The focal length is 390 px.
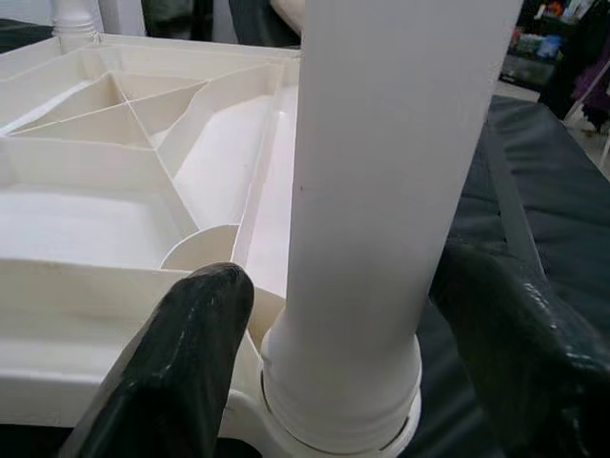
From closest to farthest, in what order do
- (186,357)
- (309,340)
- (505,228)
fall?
(186,357), (309,340), (505,228)

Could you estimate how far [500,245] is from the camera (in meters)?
0.274

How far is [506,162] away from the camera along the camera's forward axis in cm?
40.2

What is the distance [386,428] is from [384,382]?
0.58 inches

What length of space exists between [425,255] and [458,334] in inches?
0.73

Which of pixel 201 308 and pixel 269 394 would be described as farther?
pixel 269 394

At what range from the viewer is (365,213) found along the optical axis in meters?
0.074

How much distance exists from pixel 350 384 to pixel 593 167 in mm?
442

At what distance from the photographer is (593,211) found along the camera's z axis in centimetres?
32.8

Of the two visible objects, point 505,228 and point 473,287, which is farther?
point 505,228

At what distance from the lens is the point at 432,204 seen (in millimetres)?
74

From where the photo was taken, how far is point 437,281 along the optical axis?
0.293 feet

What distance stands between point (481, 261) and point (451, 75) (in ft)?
0.116

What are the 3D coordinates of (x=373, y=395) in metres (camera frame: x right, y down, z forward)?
(0.017, 0.044, 0.098)

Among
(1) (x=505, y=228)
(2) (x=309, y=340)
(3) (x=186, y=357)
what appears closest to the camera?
(3) (x=186, y=357)

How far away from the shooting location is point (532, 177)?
37.5 centimetres

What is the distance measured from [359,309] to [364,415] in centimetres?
3.5

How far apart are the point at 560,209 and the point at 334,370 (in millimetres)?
315

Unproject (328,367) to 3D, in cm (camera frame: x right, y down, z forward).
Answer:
(0.6, 3.6, 9.6)

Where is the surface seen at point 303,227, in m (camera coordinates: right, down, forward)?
(0.000, 0.001, 0.082)

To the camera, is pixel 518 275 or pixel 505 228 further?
pixel 505 228

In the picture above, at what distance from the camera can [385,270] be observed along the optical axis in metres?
0.079

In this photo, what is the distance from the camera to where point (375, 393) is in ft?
0.322
